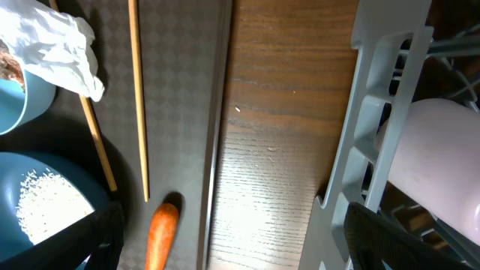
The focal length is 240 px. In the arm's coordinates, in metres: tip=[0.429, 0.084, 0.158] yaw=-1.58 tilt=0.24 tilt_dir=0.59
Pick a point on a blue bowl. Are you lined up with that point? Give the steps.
Blue bowl: at (17, 164)
Going straight down, the gripper lands at: (260, 130)
Offset right in the image ≈ -0.290 m
Offset up in the image ≈ -0.049 m
Image right, in the arm's axes = (cos(yaw), sin(yaw)) = (cos(-1.58), sin(-1.58)) = (-0.009, -1.000)
Image up, in the arm's axes = (-sin(yaw), cos(yaw)) = (1.000, -0.009)
Move = offset right × image right + offset up × image up = -0.290 × (-0.009, -1.000) + (-0.049) × (1.000, -0.009) = (-0.046, 0.290) m
Target = tip + move = (0.429, 0.084) + (-0.046, 0.290) = (0.383, 0.374) m
Distance to move = √((-0.046)² + 0.290²) = 0.294 m
Lined up (within 0.02 m)? 0.294 ≥ 0.02, so no
